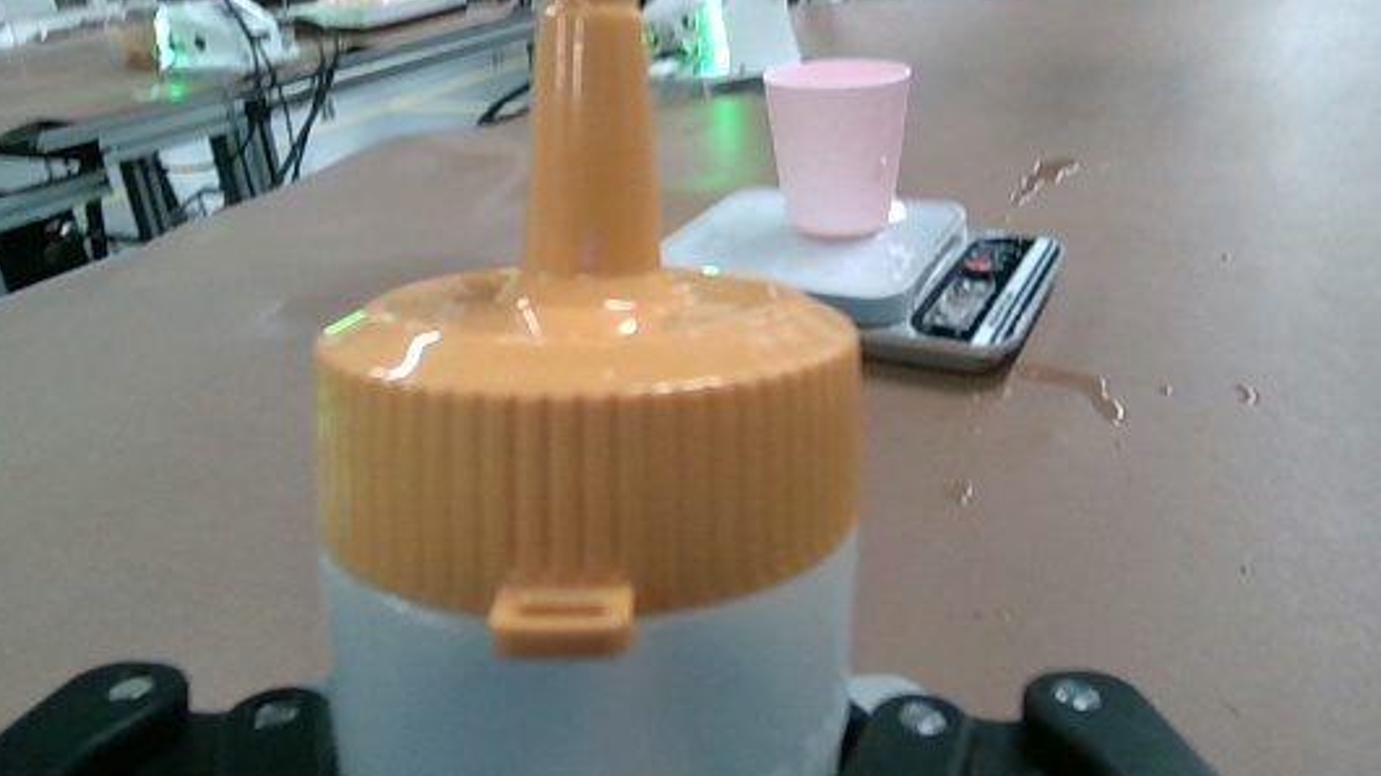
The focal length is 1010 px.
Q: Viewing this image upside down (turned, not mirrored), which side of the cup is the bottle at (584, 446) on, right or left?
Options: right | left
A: right
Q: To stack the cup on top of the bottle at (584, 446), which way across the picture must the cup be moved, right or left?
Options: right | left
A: left
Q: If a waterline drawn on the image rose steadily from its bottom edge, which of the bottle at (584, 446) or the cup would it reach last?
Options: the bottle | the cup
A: the cup
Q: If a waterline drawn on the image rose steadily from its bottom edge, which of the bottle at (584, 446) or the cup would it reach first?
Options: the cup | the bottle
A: the bottle
